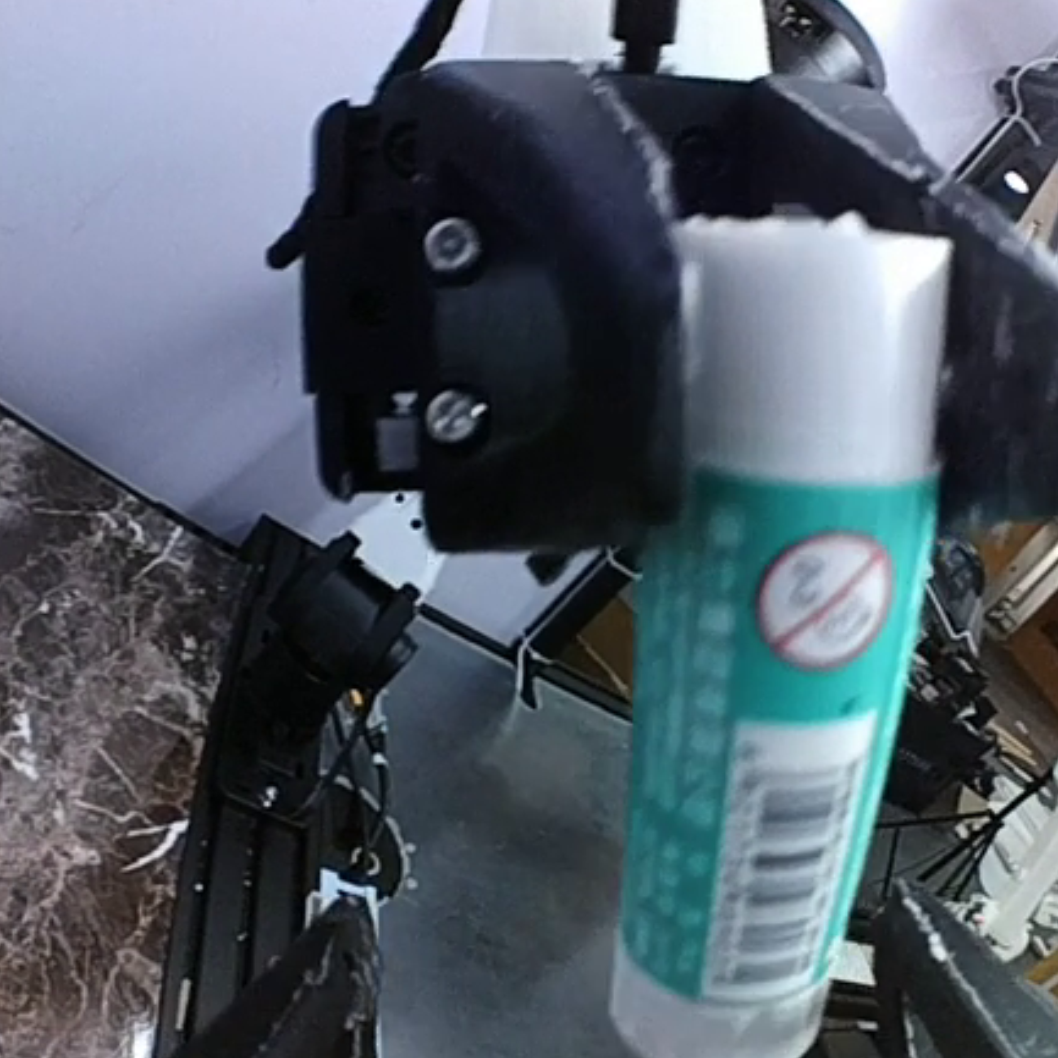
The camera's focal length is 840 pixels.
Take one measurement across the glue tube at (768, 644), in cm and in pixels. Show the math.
Physical size ≈ 2.1 cm
Endpoints: (639, 630), (908, 661)
Apparent size = √((908 − 639)² + (661 − 630)²) = 271 px
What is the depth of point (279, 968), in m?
0.07
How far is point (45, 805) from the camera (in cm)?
34.9
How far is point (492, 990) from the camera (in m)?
0.47
